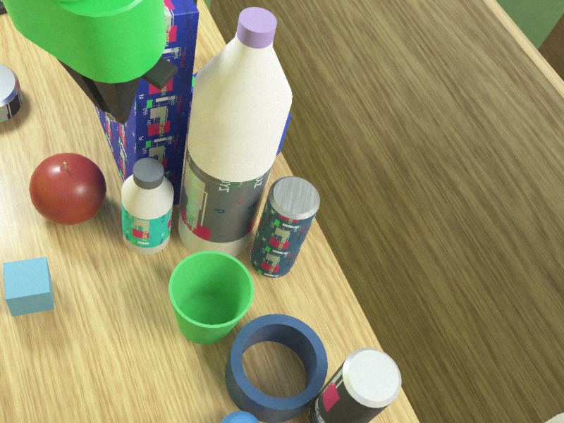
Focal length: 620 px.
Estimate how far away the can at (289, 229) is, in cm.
64.5
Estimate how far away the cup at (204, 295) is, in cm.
62.0
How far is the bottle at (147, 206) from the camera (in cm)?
63.2
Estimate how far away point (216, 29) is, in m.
0.927
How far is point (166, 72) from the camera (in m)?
0.342
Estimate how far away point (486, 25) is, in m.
0.830
